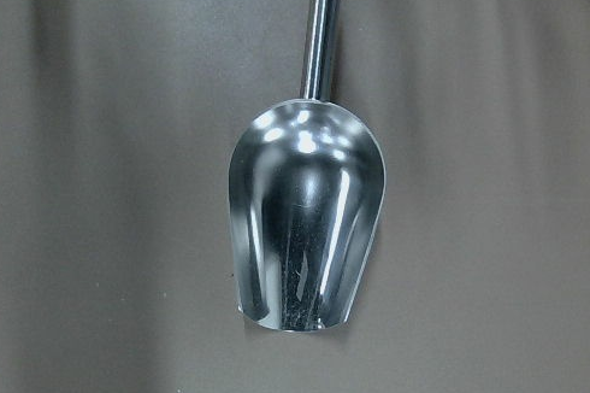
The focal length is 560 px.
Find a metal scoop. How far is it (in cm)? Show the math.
Position in the image: (307, 176)
Edges: (307, 40), (307, 330)
Size in the image = 330 - 40 = 290 px
True size ≈ 18.1 cm
Distance from the camera = focal length · true size / size in the image = 560 · 18.1 / 290 = 35.0 cm
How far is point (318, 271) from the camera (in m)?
0.352
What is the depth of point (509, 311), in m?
0.389
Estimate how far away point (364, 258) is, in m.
0.355
